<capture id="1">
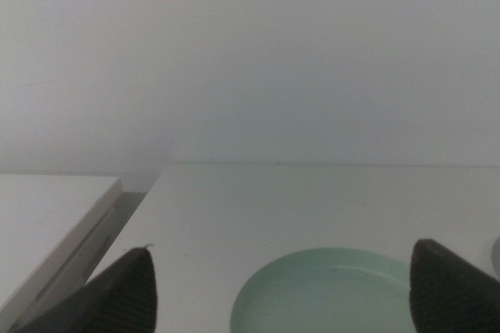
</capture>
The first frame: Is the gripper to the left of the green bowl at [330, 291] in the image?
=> yes
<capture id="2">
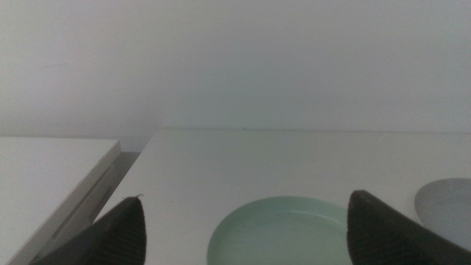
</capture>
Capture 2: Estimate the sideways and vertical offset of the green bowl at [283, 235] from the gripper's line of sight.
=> right by 5.1 cm; down by 17.1 cm
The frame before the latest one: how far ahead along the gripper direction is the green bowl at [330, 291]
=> 21.6 cm
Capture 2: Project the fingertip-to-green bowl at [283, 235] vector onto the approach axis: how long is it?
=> 21.1 cm
